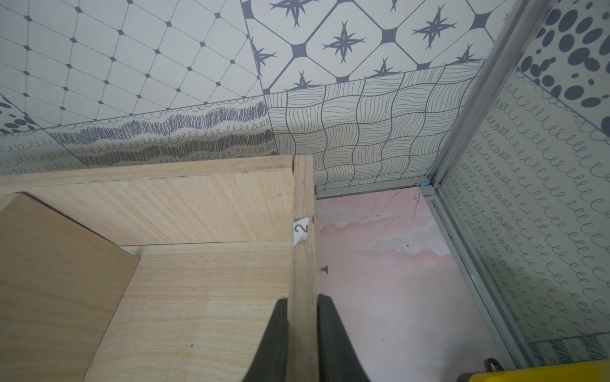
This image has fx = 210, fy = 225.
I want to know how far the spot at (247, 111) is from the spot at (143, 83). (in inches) 6.7 in
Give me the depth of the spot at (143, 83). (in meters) 0.353 m
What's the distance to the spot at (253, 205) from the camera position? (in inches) 6.6 in
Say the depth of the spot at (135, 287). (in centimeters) 21.7 cm
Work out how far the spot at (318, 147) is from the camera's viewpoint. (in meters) 0.472 m
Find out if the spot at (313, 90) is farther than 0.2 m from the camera yes
